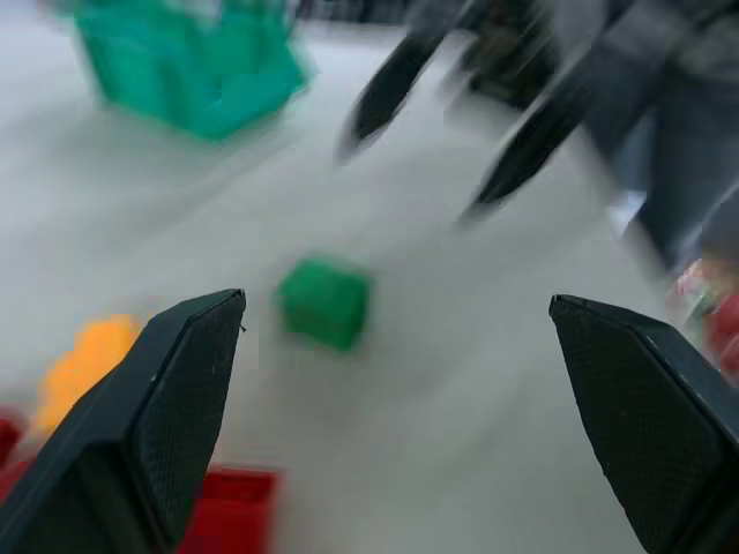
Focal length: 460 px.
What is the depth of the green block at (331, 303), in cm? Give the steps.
Real span ≈ 4.7 cm
Opposite edges: (280, 283), (366, 317)
Span in the image = √((366 − 280)² + (317 − 283)²) = 92 px
Depth = focal length × real span / span in the image = 460 × 4.7 / 92 = 23.5 cm
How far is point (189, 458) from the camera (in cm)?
7.1
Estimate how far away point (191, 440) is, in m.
0.072
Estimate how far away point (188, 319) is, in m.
0.077
